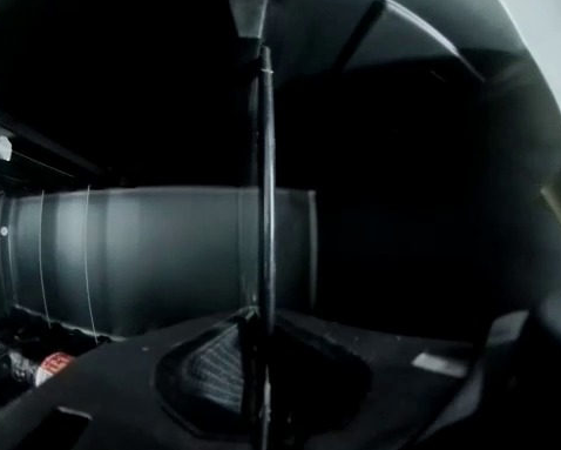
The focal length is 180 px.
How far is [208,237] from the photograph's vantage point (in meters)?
0.27

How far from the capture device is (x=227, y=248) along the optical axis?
275mm

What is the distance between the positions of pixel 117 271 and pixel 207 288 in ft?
0.52

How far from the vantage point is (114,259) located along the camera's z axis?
0.706 ft

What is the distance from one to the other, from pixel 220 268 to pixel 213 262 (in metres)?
0.01

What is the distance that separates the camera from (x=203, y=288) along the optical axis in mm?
261

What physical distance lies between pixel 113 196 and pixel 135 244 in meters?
0.09

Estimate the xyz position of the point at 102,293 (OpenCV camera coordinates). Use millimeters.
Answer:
(-299, 122, 202)

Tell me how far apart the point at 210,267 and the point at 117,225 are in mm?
176

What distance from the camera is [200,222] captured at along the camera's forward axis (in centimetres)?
26.5

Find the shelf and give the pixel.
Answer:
(265, 181)

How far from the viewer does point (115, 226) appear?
0.716 ft

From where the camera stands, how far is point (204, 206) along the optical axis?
0.27 metres

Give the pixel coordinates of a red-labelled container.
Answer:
[51, 367]

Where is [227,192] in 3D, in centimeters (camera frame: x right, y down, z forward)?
(-8.8, -5.5, 28.0)

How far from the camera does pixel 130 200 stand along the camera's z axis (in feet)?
0.75
